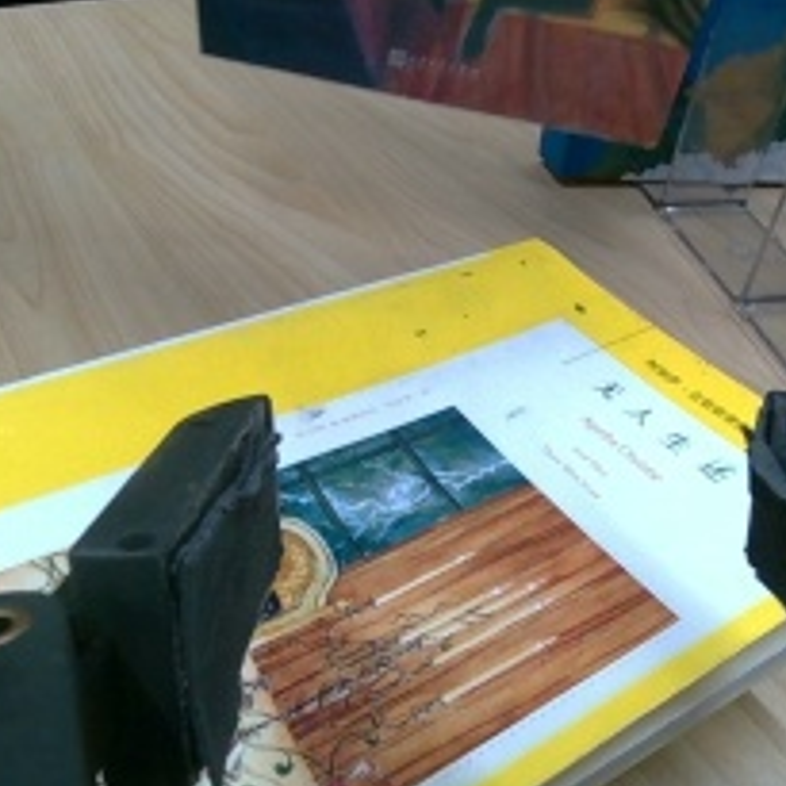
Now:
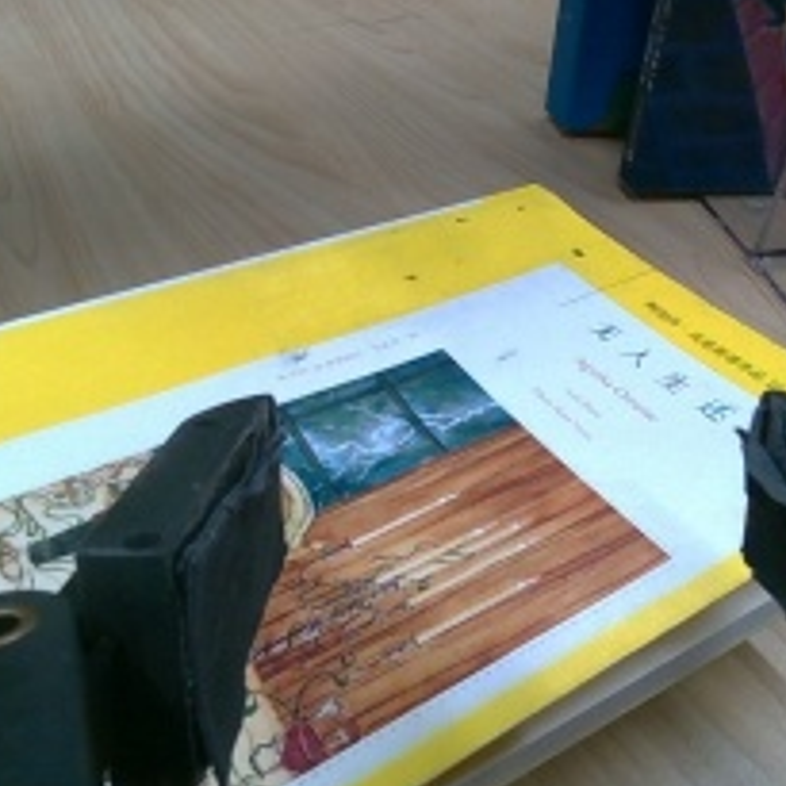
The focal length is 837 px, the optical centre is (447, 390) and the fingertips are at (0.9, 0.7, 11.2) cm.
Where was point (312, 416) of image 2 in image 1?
[331, 473]
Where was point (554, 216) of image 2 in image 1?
[555, 271]
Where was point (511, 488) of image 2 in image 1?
[526, 547]
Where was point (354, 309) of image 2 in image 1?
[367, 365]
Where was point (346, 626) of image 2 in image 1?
[375, 685]
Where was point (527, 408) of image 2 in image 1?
[536, 466]
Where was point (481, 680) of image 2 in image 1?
[505, 740]
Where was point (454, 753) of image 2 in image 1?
out of view
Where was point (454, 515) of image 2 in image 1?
[473, 574]
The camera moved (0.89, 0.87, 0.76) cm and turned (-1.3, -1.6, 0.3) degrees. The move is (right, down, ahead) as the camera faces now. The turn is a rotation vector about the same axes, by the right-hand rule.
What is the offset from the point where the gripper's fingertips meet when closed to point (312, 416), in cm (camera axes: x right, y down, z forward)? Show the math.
Same point in image 1: (331, 473)
Lens distortion: small
Corrected for the turn = (331, 473) rotated by (1.3, 1.6, -0.3) degrees = (355, 454)
Disparity in x = 355 - 312 = 43 px
Pixels from centre = 355 - 447 = -92 px
Depth = (focal length · move right - pixels from centre · move ahead) / disparity = (837 · 0.89 - (-92) · 0.76) / 43 = (744.93 - (-69.92)) / 43 = 814.85 / 43 = 18.9 cm
Right of the camera = (x - centre x) · depth / focal length = (312 - 447) · 18.9 / 837 = -3.0 cm
Down from the camera = (y - centre y) · depth / focal length = (416 - 390) · 18.9 / 837 = 0.6 cm
Offset = (right, down, depth) - fingertips = (-3.0, 0.6, 18.9) - (0.9, 0.7, 11.2) = (-3.9, -0.1, 7.7) cm
Between the fingers? no
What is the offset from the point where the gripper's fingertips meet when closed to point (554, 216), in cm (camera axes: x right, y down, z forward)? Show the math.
Same point in image 1: (555, 271)
Lens distortion: small
Corrected for the turn = (555, 271) rotated by (1.3, 1.6, -0.3) degrees = (579, 250)
Disparity in y = 250 - 216 = 34 px
Pixels from centre = 250 - 390 = -140 px
Depth = (focal length · move down - pixels from centre · move ahead) / disparity = (837 · 0.87 - (-140) · 0.76) / 34 = (728.19 - (-106.4)) / 34 = 834.59 / 34 = 24.5 cm
Right of the camera = (x - centre x) · depth / focal length = (554 - 447) · 24.5 / 837 = 3.1 cm
Down from the camera = (y - centre y) · depth / focal length = (216 - 390) · 24.5 / 837 = -5.1 cm
Offset = (right, down, depth) - fingertips = (3.1, -5.1, 24.5) - (0.9, 0.7, 11.2) = (2.2, -5.8, 13.3) cm
Between the fingers? no
